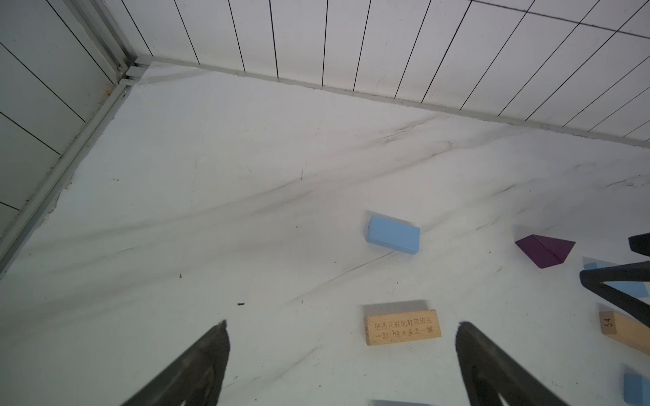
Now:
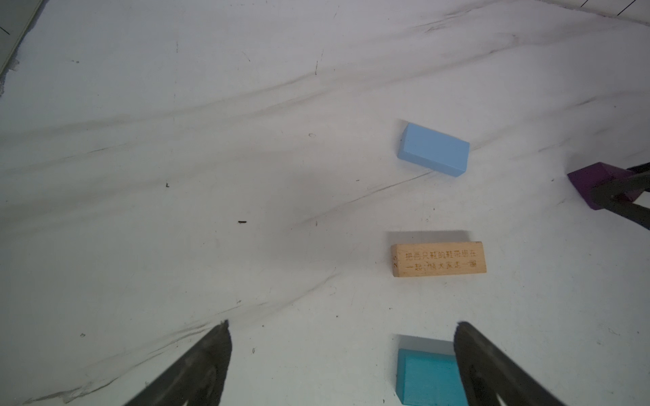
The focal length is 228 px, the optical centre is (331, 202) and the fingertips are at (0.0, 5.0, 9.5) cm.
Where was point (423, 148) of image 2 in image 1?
[384, 234]
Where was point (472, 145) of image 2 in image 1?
[423, 229]
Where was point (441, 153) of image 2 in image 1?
[398, 237]
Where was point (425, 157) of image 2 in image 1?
[386, 241]
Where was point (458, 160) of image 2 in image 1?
[412, 242]
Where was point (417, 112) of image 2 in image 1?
[380, 204]
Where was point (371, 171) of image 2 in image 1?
[345, 254]
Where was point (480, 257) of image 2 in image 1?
[435, 324]
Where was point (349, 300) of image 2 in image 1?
[330, 370]
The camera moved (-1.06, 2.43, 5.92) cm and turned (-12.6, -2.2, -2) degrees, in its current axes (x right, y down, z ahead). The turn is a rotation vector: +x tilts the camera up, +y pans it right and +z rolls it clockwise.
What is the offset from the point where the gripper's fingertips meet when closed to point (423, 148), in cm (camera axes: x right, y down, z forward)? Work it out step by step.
In image 1: (384, 234)
Lens distortion: small, but non-square pixels can throw off triangulation
Depth by eye ≈ 20.3 cm
Right of the camera ≈ 8.2 cm
Down from the camera ≈ -4.5 cm
Offset = (right, down, depth) − fingertips = (8.2, -4.5, 20.3) − (0.0, 5.0, 9.5) = (8.2, -9.5, 10.8) cm
Between the fingers? no
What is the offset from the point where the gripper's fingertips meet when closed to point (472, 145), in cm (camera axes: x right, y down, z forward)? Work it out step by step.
In image 1: (423, 229)
Lens distortion: small
Without the rotation = (423, 229) rotated by (12.6, 2.2, 2) degrees = (433, 182)
Disparity in x = 433 − 472 = -39 px
Pixels from centre = 433 − 331 = 102 px
Depth = (focal length × move right − pixels from centre × move ahead) / disparity = (228 × (-1.06) − 102 × 5.92) / (-39) = (-241.68 − 603.84) / (-39) = -845.52 / (-39) = 21.7 cm
Right of the camera ≈ 13.4 cm
Down from the camera ≈ -5.1 cm
Offset = (right, down, depth) − fingertips = (13.4, -5.1, 21.7) − (0.0, 5.0, 9.5) = (13.4, -10.1, 12.2) cm
Between the fingers? no
